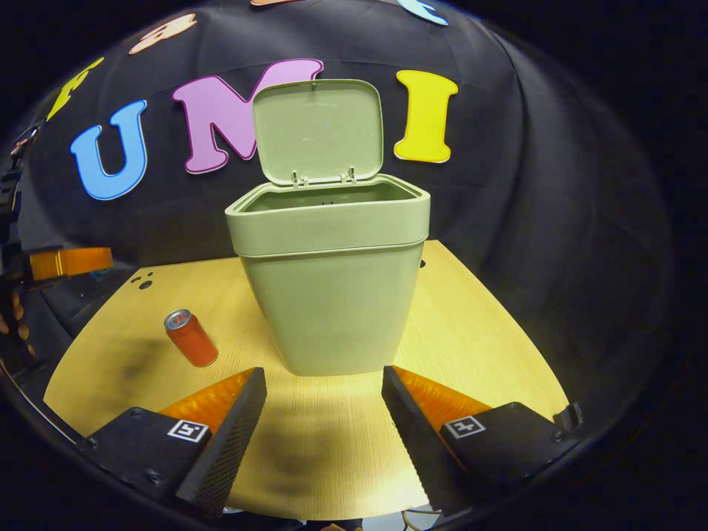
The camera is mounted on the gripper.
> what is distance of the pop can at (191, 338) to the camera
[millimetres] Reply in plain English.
It's roughly 292 mm from the lens.
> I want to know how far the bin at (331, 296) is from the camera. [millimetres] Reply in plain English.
Depth: 232 mm.
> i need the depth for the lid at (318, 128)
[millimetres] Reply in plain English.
Estimated at 298 mm.
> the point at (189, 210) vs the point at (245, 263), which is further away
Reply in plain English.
The point at (189, 210).
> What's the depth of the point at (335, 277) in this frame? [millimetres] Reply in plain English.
Somewhere near 219 mm.
